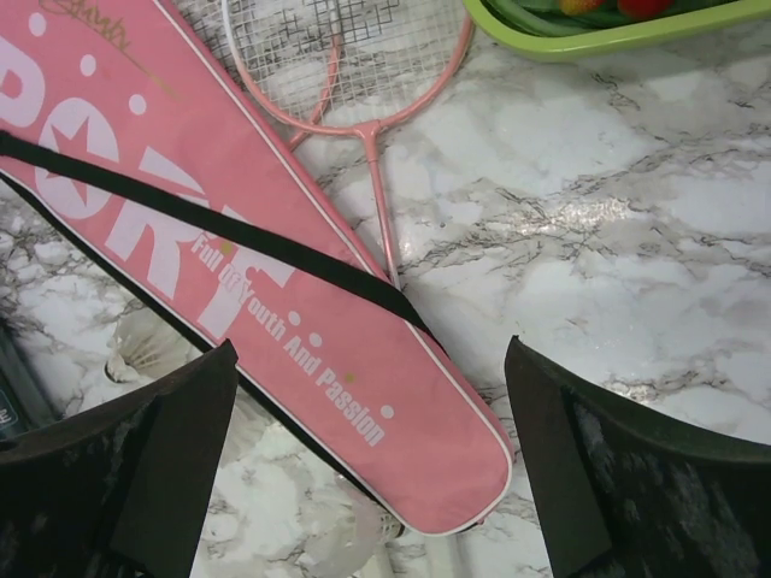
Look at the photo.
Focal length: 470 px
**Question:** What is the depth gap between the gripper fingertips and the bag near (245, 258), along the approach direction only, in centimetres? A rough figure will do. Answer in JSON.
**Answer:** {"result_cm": 19}

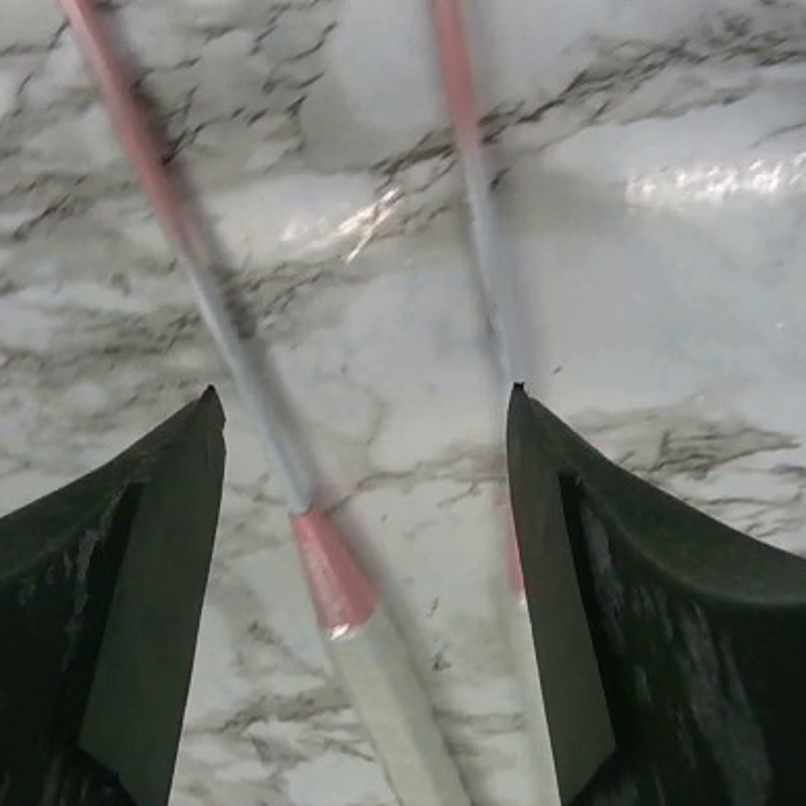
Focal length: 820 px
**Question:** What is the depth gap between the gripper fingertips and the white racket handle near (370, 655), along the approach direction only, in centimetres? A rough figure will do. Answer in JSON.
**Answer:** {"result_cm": 1}

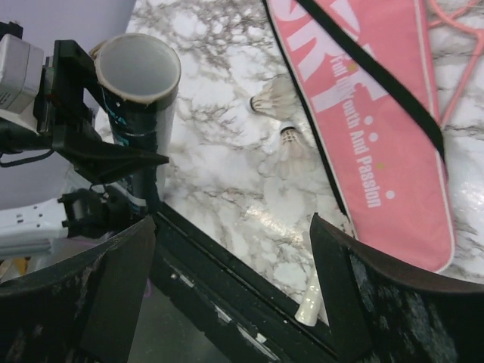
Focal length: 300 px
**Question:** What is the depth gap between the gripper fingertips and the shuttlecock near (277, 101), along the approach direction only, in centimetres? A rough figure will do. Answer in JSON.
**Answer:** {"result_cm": 33}

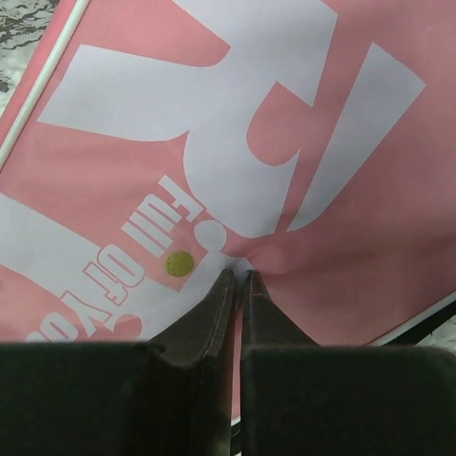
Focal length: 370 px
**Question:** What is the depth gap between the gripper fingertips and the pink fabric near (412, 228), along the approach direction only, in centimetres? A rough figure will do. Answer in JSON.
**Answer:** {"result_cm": 1}

